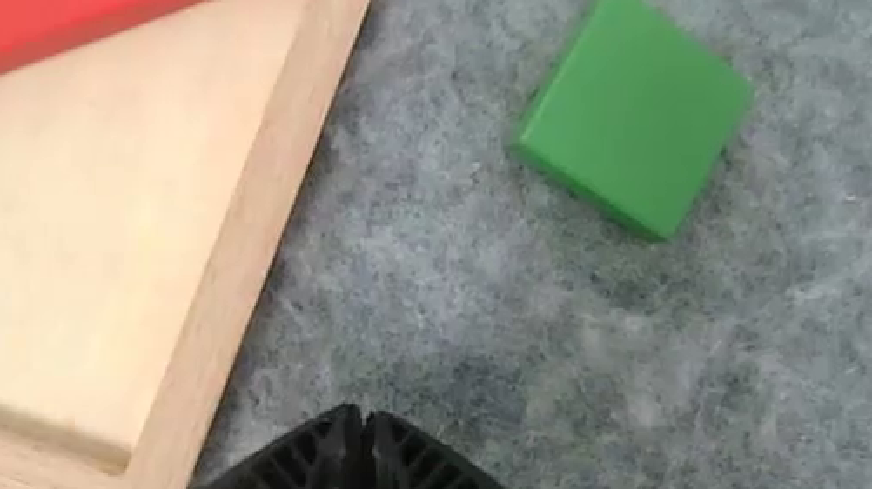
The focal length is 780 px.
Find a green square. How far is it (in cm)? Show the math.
Position in the image: (637, 112)
Edge pixels: (583, 198), (687, 35)
Size in pixels = √((687 - 583)² + (198 - 35)²) = 193 px
Real size ≈ 3.8 cm
Depth = focal length · real size / size in pixels = 780 · 3.8 / 193 = 15.4 cm
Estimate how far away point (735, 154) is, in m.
0.163
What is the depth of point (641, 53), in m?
0.150
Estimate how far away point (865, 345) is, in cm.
16.7
